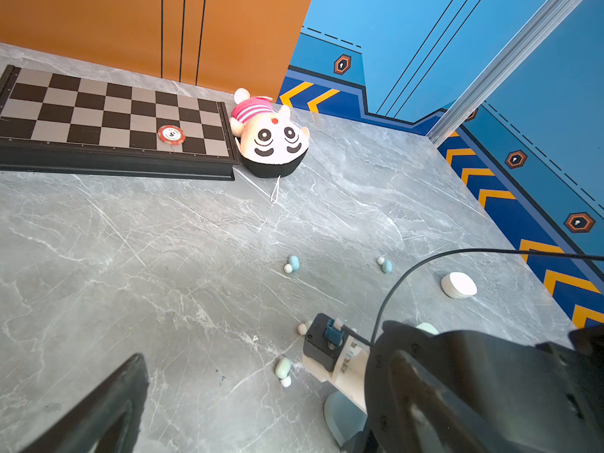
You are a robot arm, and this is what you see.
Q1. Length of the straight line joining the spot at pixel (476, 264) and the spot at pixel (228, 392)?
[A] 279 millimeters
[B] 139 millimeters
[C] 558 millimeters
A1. C

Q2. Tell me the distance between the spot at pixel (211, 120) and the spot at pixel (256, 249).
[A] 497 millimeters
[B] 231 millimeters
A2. B

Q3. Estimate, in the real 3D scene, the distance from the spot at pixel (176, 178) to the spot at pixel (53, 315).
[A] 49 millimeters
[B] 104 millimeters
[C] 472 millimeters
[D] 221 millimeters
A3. D

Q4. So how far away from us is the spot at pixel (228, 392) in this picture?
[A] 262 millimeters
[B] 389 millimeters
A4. A

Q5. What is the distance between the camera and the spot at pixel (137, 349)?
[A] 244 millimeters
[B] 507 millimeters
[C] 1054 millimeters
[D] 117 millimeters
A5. A

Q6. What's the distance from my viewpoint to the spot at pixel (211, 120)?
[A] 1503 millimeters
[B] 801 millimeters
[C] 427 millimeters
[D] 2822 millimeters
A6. C

